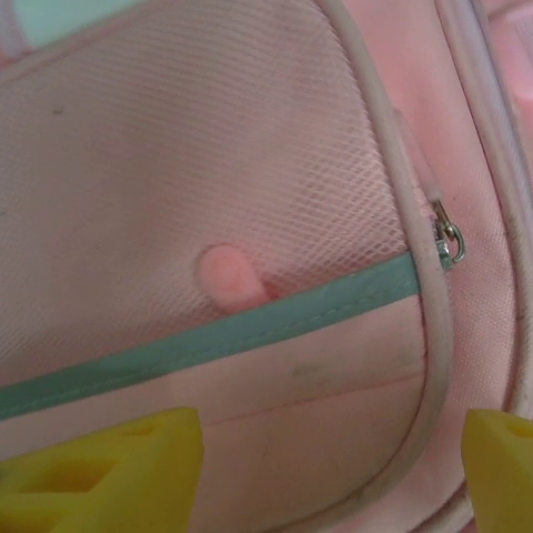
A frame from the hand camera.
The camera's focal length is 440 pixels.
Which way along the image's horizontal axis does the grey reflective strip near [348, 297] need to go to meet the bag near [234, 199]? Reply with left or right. left
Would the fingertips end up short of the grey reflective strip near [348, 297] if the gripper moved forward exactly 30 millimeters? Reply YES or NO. NO
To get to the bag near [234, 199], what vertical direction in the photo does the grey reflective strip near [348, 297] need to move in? up
